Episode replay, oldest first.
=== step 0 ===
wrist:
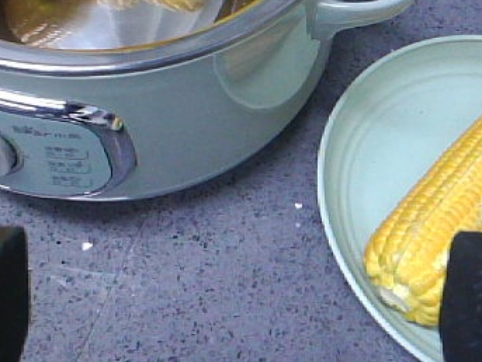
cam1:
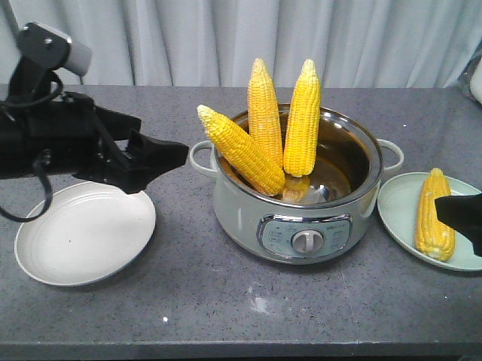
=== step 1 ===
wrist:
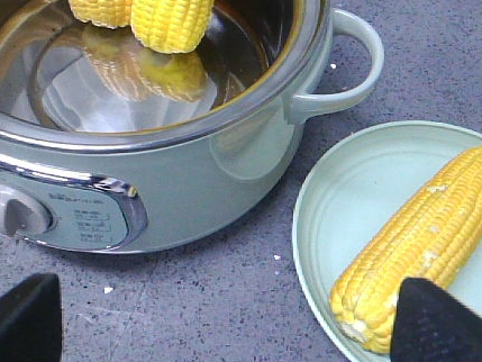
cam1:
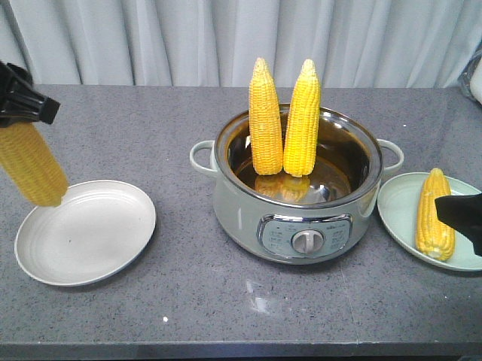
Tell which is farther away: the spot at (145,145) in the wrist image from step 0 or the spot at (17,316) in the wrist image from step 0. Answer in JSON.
{"estimate": "spot at (145,145) in the wrist image from step 0"}
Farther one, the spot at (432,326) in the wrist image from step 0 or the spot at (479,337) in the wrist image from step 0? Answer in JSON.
{"estimate": "spot at (432,326) in the wrist image from step 0"}
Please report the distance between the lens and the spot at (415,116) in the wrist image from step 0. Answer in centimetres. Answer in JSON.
{"estimate_cm": 39.4}
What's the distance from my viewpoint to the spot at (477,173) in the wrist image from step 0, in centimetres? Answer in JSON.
{"estimate_cm": 33.4}
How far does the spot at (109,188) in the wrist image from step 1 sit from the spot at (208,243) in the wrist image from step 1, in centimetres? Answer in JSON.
{"estimate_cm": 12.4}
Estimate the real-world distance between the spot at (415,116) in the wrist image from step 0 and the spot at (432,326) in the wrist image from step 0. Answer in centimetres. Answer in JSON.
{"estimate_cm": 11.8}
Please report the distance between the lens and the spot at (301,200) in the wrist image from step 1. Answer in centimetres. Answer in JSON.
{"estimate_cm": 36.5}
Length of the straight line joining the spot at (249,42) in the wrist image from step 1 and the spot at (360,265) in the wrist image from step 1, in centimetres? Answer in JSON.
{"estimate_cm": 18.0}
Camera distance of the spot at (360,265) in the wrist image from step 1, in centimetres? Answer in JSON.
{"estimate_cm": 33.3}
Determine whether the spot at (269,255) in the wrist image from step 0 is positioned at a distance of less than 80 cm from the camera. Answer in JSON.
{"estimate": true}
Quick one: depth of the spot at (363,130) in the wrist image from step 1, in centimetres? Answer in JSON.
{"estimate_cm": 39.7}
